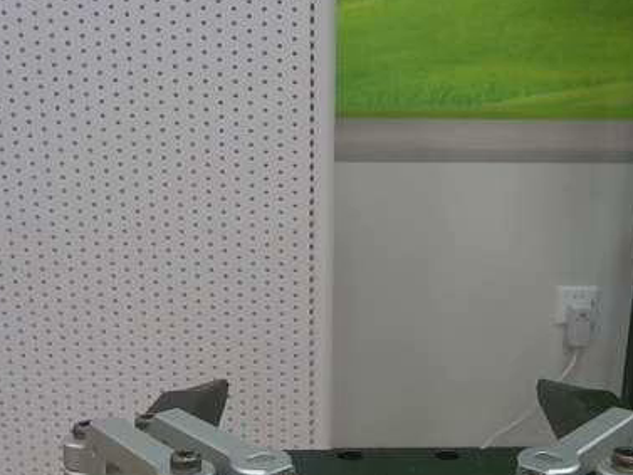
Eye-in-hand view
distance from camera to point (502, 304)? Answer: About 1.36 meters.
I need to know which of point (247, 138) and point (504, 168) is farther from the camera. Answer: Point (504, 168), I'd say.
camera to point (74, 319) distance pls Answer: Approximately 0.83 meters.
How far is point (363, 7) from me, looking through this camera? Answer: The depth is 1.23 meters.
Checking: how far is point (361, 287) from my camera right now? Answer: Somewhere near 1.36 meters.
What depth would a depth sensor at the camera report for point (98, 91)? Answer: Estimated at 0.76 meters.
